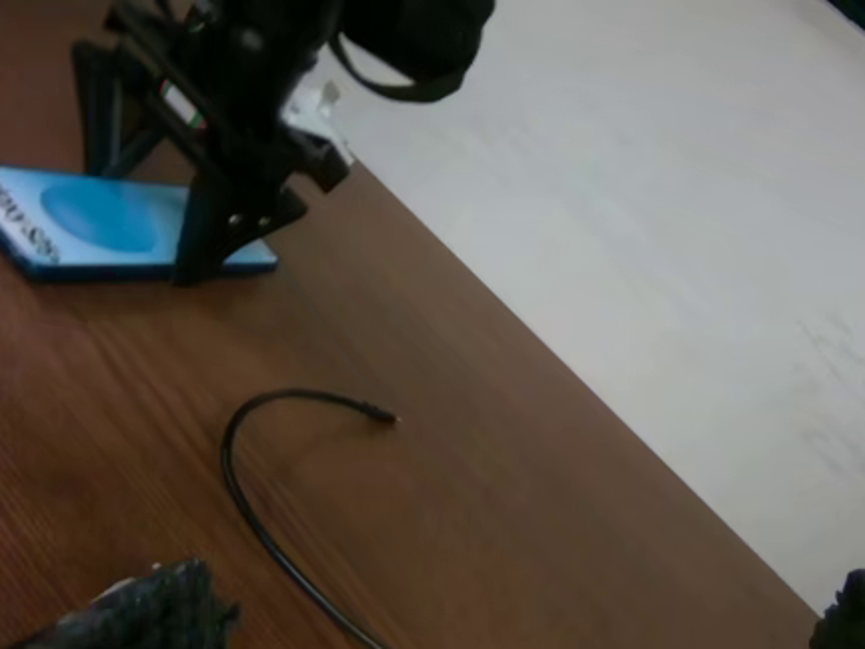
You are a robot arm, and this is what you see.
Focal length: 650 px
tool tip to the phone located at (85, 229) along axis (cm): 26.0
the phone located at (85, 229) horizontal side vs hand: left
